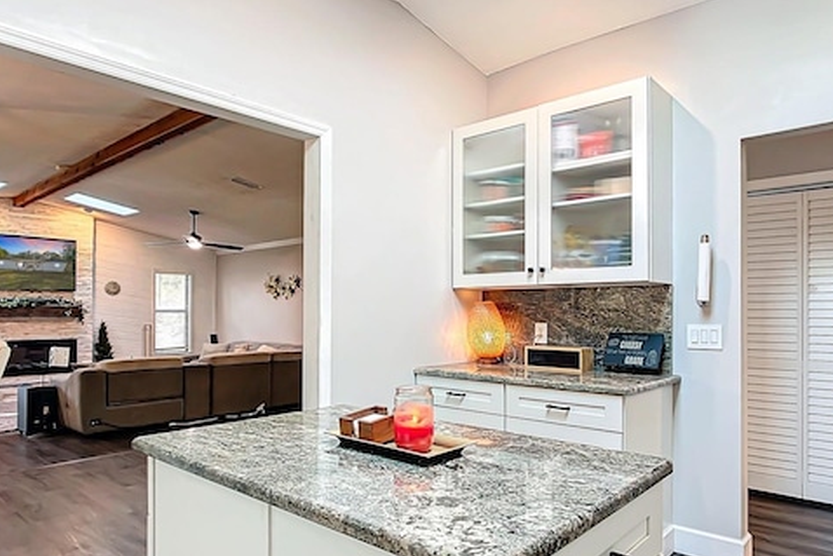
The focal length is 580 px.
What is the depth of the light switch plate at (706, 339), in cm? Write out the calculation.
Opposite edges: (686, 337), (722, 337)
Actual size ≈ 18.1 cm
Size in the image = 722 - 686 = 36 px
Depth = focal length · actual size / size in the image = 580 · 18.1 / 36 = 291.6 cm
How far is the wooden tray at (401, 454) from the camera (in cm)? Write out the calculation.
Opposite edges: (339, 446), (463, 452)
Actual size ≈ 28.8 cm
Size in the image = √((463 - 339)² + (452 - 446)²) = 124 px
Depth = focal length · actual size / size in the image = 580 · 28.8 / 124 = 134.7 cm
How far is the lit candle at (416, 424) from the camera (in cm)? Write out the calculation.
Opposite edges: (413, 401), (413, 452)
Actual size ≈ 11.9 cm
Size in the image = 452 - 401 = 51 px
Depth = focal length · actual size / size in the image = 580 · 11.9 / 51 = 135.3 cm
